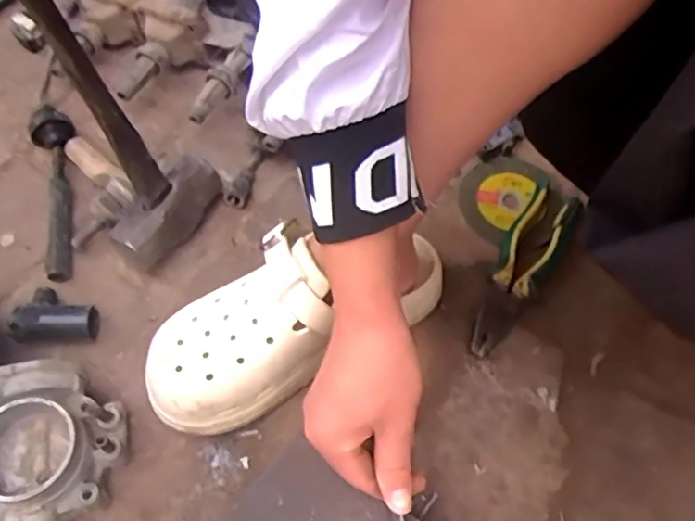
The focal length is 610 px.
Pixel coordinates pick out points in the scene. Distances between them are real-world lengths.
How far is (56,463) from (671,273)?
406mm

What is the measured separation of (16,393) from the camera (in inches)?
16.67

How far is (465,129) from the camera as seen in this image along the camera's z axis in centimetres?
34.5

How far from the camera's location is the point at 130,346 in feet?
1.650

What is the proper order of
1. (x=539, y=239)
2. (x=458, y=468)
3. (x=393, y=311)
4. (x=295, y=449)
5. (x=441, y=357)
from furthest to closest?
1. (x=539, y=239)
2. (x=441, y=357)
3. (x=458, y=468)
4. (x=295, y=449)
5. (x=393, y=311)

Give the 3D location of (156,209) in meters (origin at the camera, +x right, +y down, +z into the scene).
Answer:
(-0.162, -0.043, 0.516)

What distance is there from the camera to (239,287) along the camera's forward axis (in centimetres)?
47.6

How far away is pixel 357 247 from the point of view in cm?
33.3

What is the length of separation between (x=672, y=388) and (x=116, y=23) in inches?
25.15

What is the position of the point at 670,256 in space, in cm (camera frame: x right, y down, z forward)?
(16.0, -0.2, 30.2)

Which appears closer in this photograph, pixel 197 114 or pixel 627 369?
pixel 627 369

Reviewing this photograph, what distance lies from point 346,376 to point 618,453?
0.259 m

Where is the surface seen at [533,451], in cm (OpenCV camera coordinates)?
(14.7, 15.1, 48.4)

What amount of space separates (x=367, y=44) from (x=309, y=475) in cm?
27.0

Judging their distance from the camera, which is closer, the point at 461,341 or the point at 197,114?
the point at 461,341

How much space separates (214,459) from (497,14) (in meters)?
0.365

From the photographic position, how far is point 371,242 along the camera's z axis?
0.333 m

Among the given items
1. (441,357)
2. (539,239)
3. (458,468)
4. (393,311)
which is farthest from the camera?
(539,239)

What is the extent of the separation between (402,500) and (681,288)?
0.197m

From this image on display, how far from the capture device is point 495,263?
1.871 ft

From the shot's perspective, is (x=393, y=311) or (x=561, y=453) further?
(x=561, y=453)

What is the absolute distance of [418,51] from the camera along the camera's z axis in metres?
0.309

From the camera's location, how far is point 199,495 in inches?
17.72
